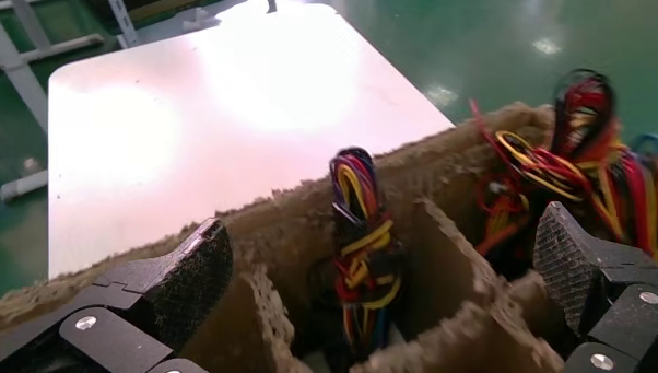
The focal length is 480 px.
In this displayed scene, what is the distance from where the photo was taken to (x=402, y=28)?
233.6 cm

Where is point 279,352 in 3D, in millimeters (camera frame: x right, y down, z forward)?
(-23, 78, 223)

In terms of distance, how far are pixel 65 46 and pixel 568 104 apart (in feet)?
8.377

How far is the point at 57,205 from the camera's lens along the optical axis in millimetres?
681

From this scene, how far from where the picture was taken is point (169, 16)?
1658 mm

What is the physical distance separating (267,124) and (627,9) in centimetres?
231.9

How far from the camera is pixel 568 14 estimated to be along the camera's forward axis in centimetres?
229.8

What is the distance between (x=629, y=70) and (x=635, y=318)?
2.253 metres

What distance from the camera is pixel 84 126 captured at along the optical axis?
813 mm

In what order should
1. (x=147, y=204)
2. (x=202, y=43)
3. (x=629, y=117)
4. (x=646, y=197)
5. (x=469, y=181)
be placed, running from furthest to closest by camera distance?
(x=629, y=117) > (x=202, y=43) > (x=147, y=204) > (x=469, y=181) > (x=646, y=197)

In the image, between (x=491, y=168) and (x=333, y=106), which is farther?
(x=333, y=106)

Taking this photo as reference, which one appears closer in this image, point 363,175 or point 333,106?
point 363,175

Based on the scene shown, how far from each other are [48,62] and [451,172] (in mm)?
2530

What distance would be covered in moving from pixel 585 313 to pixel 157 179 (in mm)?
664

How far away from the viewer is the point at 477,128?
0.285 meters

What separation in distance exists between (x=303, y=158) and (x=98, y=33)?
2.187 metres

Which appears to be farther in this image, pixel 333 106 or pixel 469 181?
pixel 333 106

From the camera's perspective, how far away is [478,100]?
1.866m

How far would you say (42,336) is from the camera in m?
0.095

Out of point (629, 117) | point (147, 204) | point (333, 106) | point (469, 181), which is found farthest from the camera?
point (629, 117)

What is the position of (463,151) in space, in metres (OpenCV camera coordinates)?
(0.082, -0.021, 0.285)

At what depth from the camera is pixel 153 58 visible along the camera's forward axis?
95.8 cm

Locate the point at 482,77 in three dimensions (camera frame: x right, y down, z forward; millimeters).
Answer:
(648, -460, 1980)
